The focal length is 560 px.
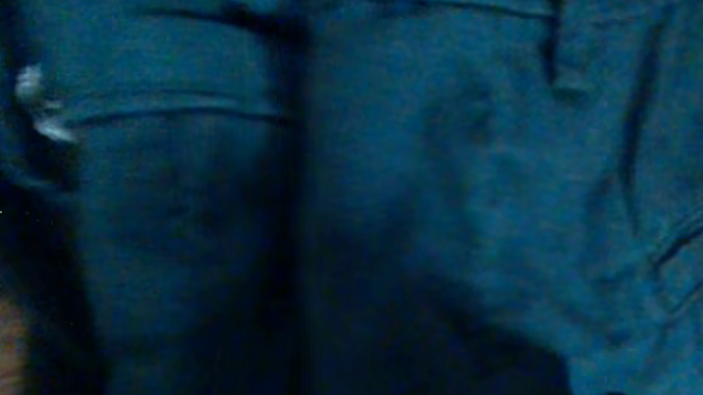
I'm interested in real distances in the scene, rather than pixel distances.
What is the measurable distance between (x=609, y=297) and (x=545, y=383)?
0.084 feet

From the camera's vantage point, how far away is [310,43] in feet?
0.246

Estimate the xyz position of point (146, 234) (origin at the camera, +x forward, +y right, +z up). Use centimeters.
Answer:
(7.0, -2.5, -0.5)

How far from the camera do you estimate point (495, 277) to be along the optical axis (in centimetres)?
8.2

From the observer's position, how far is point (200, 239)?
7.2cm

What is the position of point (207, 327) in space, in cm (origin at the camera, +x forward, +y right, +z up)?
(7.3, -1.9, -1.7)

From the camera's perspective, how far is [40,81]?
65mm

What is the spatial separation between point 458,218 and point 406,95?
1.9 centimetres

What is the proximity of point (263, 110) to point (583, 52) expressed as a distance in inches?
2.34

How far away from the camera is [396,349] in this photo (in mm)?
75

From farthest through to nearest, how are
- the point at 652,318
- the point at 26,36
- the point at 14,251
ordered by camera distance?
the point at 652,318, the point at 14,251, the point at 26,36

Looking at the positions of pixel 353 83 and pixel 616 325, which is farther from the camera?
pixel 616 325

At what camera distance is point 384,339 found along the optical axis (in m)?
0.075

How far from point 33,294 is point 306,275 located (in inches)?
1.87

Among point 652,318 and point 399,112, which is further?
point 652,318

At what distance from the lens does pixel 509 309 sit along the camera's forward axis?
0.083 m

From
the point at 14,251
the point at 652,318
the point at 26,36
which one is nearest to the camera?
the point at 26,36

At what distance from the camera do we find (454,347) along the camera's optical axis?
0.078 m

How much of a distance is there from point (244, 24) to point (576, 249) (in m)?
0.066

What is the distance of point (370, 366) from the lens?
7.5cm

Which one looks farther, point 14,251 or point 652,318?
point 652,318

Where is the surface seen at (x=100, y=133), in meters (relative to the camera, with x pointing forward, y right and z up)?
(0.067, -0.029, 0.007)
